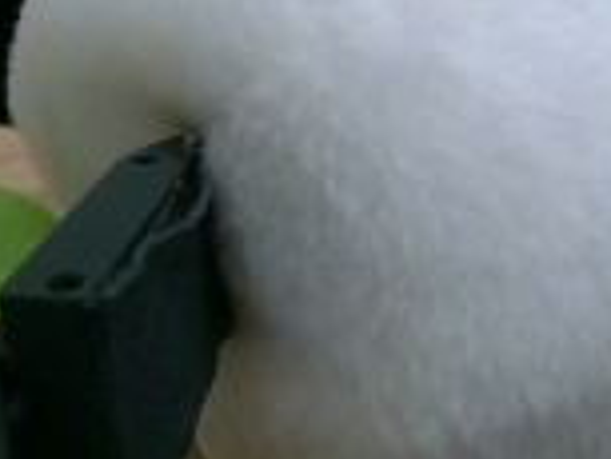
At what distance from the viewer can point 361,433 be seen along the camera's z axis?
8.7 cm

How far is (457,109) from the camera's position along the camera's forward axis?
7.7 centimetres

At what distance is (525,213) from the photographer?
77mm

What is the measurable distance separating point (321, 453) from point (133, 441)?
25 millimetres

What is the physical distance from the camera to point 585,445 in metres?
0.081

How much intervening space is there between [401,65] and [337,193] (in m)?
0.013

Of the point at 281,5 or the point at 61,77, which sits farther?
the point at 61,77

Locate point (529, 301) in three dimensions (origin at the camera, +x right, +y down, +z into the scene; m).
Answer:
(0.020, 0.007, 0.077)

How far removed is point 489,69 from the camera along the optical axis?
0.077m

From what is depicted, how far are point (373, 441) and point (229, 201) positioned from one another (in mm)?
28

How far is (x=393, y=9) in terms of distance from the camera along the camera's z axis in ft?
0.260

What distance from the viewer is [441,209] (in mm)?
78

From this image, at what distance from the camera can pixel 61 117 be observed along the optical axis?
112 mm

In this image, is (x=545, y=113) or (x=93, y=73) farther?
(x=93, y=73)

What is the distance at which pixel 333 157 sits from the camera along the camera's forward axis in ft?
0.268

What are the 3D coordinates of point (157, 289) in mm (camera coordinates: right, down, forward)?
(-12, 5, 75)

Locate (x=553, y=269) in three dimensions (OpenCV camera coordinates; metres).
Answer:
(0.022, 0.004, 0.077)

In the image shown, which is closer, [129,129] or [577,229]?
[577,229]

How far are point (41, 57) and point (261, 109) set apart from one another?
0.038 meters
